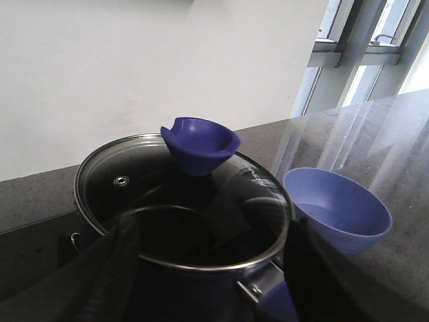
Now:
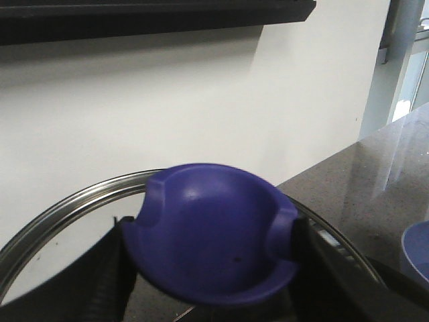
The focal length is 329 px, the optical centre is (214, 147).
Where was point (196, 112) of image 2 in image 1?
[129, 39]
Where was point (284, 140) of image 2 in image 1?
[216, 95]
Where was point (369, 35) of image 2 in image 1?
[308, 20]
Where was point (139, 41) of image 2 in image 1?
out of view
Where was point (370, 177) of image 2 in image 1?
[287, 145]
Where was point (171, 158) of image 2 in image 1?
[100, 76]
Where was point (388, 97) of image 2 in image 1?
[335, 99]
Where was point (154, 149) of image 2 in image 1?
[83, 61]
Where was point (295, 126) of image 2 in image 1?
[228, 85]
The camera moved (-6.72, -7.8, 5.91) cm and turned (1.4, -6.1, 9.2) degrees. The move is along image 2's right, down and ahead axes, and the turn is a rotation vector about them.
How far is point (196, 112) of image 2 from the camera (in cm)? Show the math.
Match in image 1: (129, 39)
Lens distortion: small
With the camera's turn undone = (129, 39) rotated by (-1.4, 6.1, -9.2) degrees = (151, 62)
Parallax in y = 62 - 112 = -50 px
Pixels from centre = 62 - 147 = -85 px
Depth = (focal length × move down - pixels from centre × move ahead) / parallax = (329 × (-7.8) - (-85) × 5.91) / (-50) = (-2566.2 - (-502.35)) / (-50) = -2063.85 / (-50) = 41.3 cm
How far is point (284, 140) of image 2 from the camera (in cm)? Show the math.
Match in image 1: (216, 95)
Lens distortion: small
With the camera's turn undone = (216, 95) rotated by (-1.4, 6.1, -9.2) degrees = (243, 100)
Parallax in x = 243 - 284 = -41 px
Pixels from centre = 243 - 214 = 29 px
Depth = (focal length × move right - pixels from centre × move ahead) / parallax = (329 × (-6.72) - 29 × 5.91) / (-41) = (-2210.88 - 171.39) / (-41) = -2382.27 / (-41) = 58.1 cm
